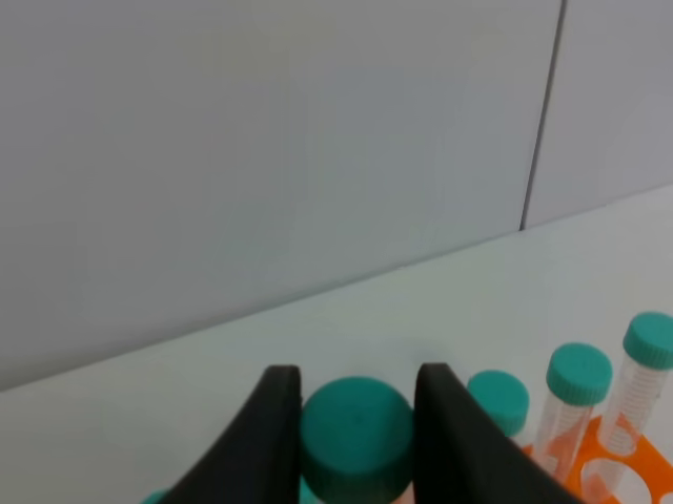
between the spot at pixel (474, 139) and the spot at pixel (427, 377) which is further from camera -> spot at pixel (474, 139)
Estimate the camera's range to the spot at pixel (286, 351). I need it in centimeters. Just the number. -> 40.4
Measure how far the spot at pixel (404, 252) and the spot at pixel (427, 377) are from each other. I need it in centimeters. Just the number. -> 35.9
